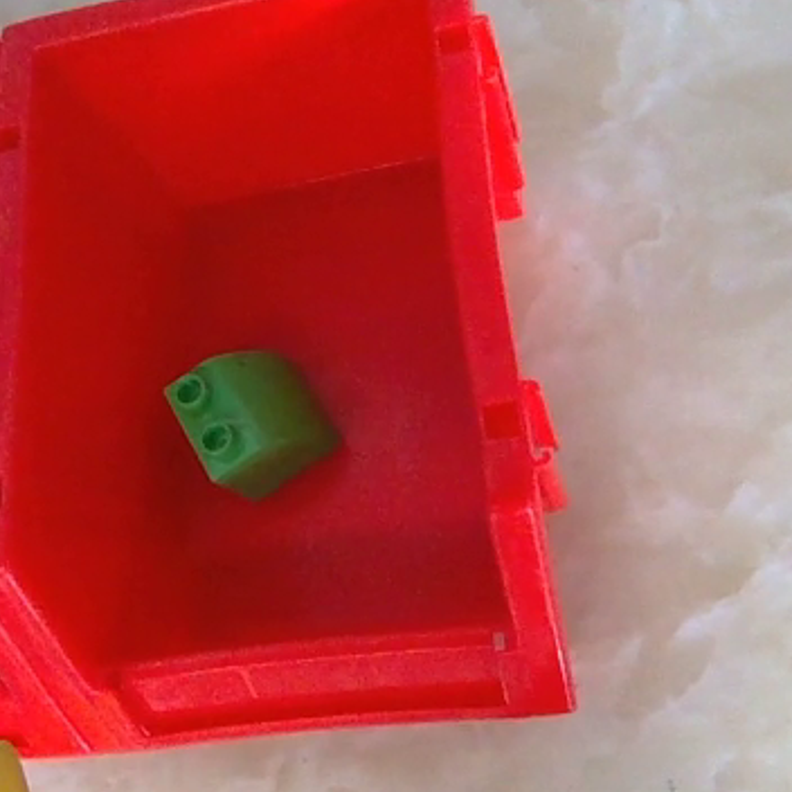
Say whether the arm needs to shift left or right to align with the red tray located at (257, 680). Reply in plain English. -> My answer: left.
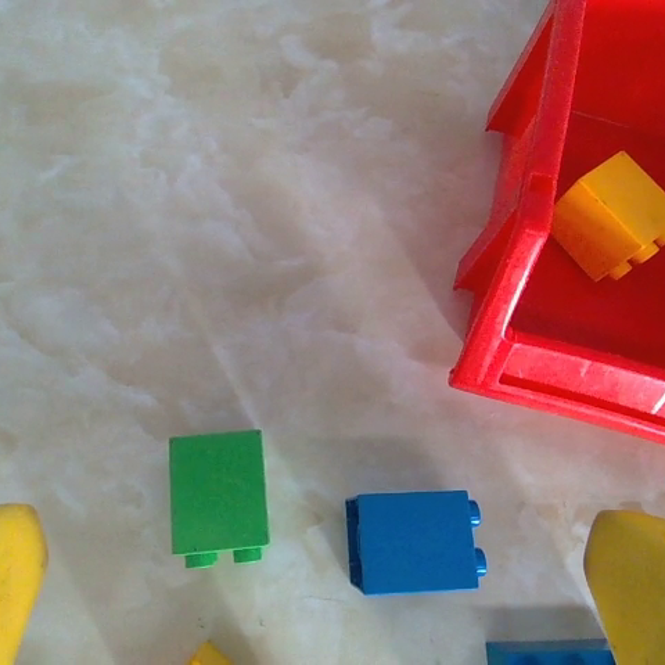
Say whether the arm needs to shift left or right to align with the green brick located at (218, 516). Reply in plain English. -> My answer: left.
